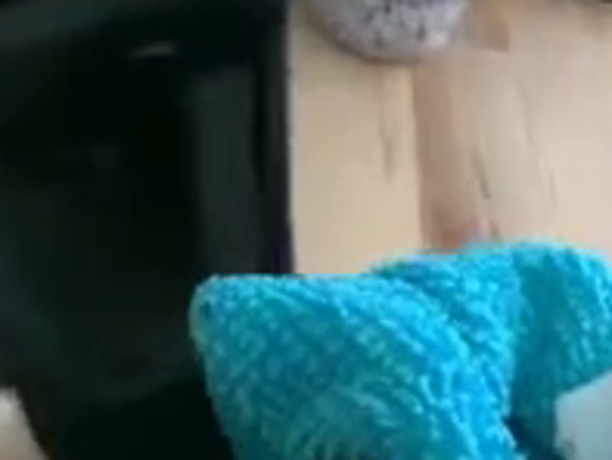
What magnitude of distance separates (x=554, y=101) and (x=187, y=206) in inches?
13.07

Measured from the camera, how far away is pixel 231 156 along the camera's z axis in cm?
11.3

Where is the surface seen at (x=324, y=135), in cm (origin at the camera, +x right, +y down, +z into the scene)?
(0.7, -3.4, 37.0)

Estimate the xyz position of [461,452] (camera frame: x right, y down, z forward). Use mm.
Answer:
(13, 18, 79)

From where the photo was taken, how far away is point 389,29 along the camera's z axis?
0.40 metres

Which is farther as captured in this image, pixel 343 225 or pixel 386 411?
pixel 343 225

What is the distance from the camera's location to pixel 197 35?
0.355ft

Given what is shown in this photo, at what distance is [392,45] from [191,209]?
1.001 ft

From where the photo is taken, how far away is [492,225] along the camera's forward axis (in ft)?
1.15

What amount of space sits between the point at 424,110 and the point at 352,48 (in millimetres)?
41

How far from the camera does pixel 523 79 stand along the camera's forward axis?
42.9cm

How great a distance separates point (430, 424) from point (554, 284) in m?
0.03

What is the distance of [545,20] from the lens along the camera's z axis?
47.3 cm

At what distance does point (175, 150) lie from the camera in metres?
0.11

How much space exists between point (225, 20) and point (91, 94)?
1.6 centimetres

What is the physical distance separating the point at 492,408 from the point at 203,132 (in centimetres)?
4.5

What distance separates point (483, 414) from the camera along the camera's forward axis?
8.4 centimetres

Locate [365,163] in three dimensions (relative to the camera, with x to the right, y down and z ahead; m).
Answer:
(0.022, -0.023, 0.361)

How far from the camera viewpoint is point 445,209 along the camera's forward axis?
351 millimetres
